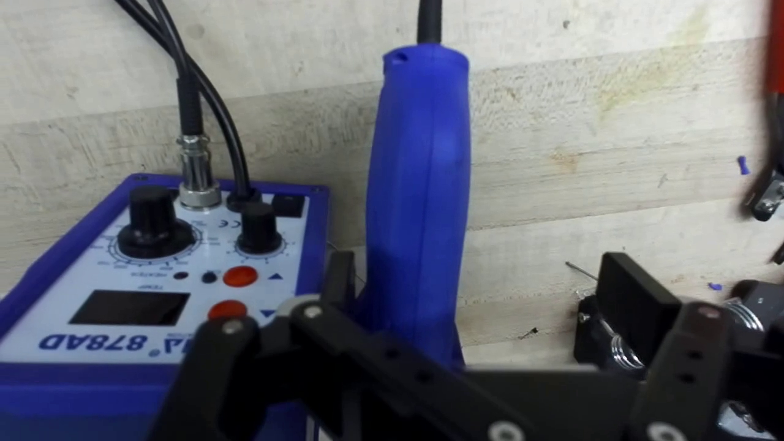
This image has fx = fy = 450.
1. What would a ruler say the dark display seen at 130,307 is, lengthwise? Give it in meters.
0.031
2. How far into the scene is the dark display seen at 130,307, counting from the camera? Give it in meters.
0.147
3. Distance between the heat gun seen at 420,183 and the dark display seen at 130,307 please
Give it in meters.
0.104
